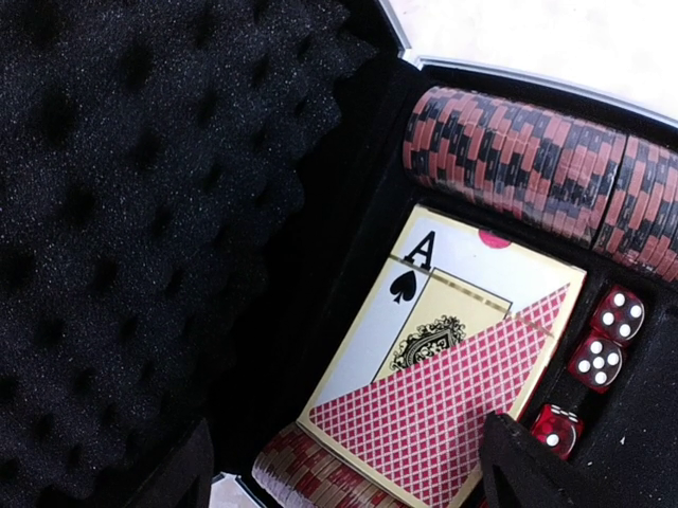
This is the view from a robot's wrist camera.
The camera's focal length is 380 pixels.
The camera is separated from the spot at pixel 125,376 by 11 centimetres.
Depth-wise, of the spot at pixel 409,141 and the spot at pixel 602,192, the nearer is the spot at pixel 602,192.
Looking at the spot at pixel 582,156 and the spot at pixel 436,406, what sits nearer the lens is the spot at pixel 582,156.
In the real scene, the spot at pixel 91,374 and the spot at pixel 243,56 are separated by 11 centimetres, point to point.
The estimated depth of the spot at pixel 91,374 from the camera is 10 centimetres.
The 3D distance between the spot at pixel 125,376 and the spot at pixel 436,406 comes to 10 centimetres.
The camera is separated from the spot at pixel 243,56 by 10 centimetres.
